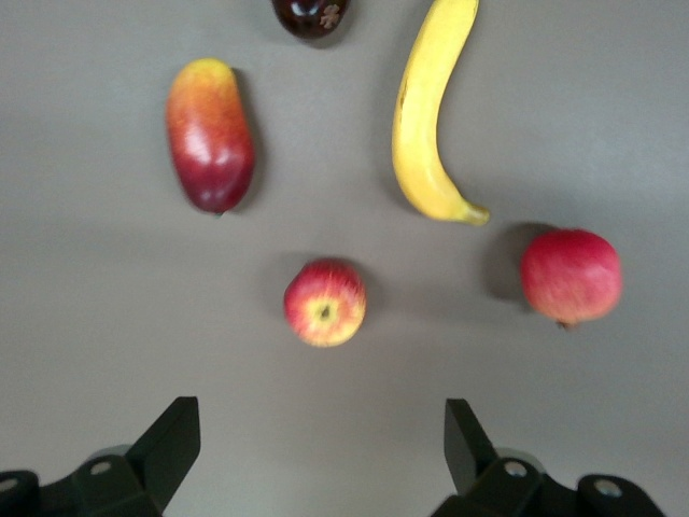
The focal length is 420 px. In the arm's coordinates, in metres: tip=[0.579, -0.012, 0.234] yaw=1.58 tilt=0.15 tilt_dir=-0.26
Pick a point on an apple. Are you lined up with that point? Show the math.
Apple: pixel (324, 303)
Where the gripper would land: (344, 286)
Error right in the image ≈ -0.016 m
Error up in the image ≈ -0.013 m
Image right, in the arm's axes = (cos(yaw), sin(yaw)) = (cos(1.58), sin(1.58)) = (-0.009, 1.000)
Image up, in the arm's axes = (-sin(yaw), cos(yaw)) = (-1.000, -0.009)
Move = error right · image right + error up · image up = -0.016 · (-0.009, 1.000) + (-0.013) · (-1.000, -0.009) = (0.013, -0.016) m
Target = tip + move = (0.579, -0.012) + (0.013, -0.016) = (0.592, -0.028) m
Length of the move = √(0.013² + (-0.016)²) = 0.021 m
Lined up (within 0.02 m)? 0.021 ≥ 0.02, so no
